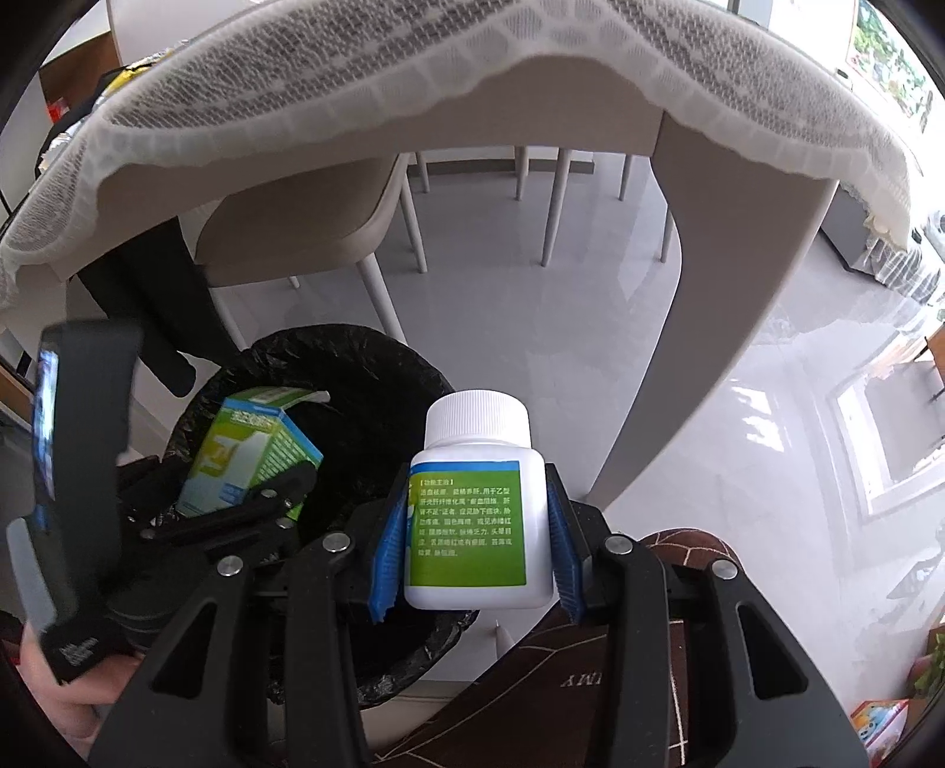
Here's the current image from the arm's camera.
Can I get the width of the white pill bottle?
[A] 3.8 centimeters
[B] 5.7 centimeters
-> [A]
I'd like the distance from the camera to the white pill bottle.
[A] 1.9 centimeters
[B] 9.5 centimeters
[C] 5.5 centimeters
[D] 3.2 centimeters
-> [B]
